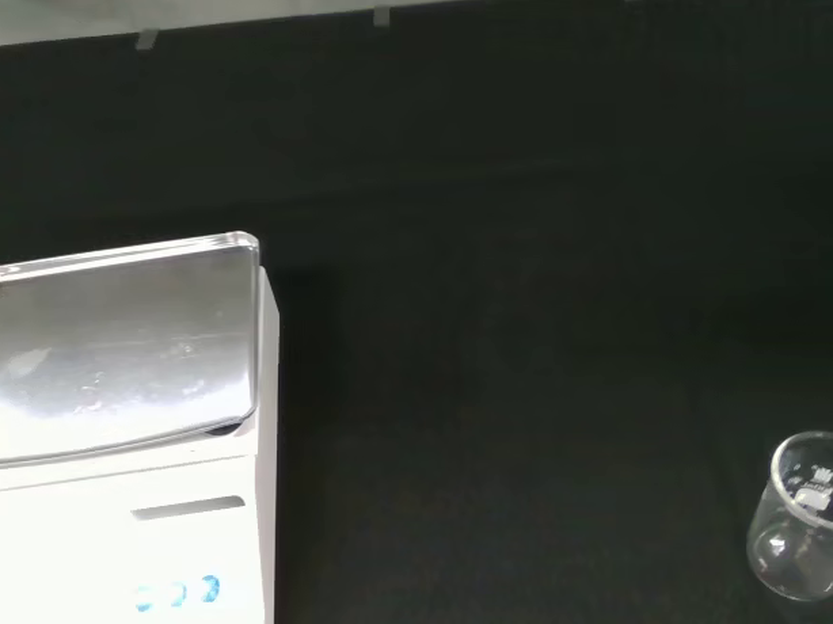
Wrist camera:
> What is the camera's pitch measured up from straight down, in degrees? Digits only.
44
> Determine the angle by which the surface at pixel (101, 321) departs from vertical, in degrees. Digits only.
89
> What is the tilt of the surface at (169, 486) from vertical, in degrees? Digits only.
69
